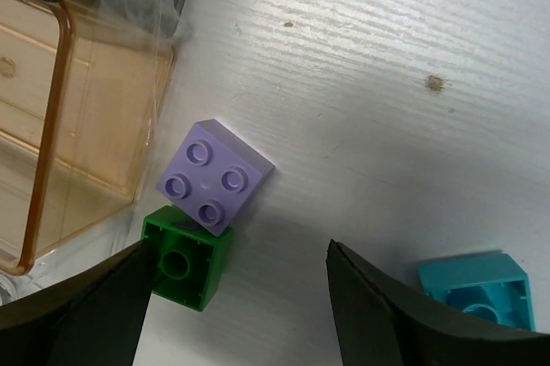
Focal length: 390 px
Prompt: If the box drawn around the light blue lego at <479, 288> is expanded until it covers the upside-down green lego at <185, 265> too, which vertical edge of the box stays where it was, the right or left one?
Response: right

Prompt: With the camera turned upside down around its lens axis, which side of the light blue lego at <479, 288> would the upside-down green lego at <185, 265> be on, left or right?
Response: right

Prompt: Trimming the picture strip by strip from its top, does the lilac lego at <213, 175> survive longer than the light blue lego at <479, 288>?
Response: no

